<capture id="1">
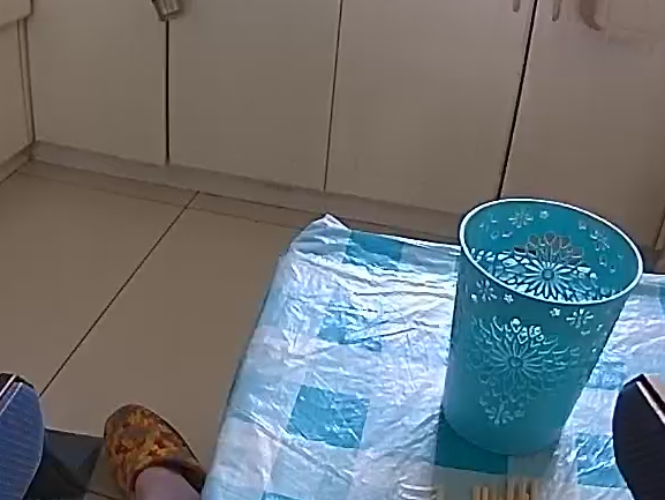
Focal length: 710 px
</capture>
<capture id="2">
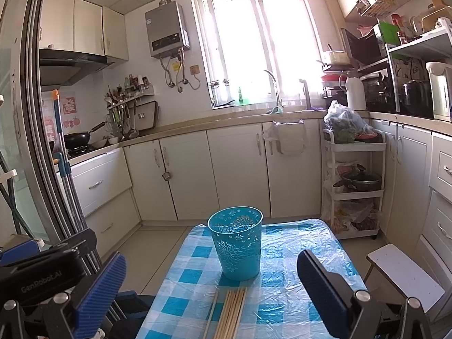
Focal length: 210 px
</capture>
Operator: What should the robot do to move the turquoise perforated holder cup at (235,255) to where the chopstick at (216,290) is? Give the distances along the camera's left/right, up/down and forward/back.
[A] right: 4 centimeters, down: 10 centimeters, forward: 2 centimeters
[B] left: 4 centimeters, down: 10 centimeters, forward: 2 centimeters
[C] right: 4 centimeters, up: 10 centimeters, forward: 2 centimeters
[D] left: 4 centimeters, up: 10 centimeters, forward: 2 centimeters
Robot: B
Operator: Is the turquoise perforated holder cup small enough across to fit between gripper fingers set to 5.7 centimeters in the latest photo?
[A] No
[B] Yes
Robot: A
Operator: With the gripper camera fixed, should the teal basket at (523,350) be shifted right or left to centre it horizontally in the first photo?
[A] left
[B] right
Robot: A
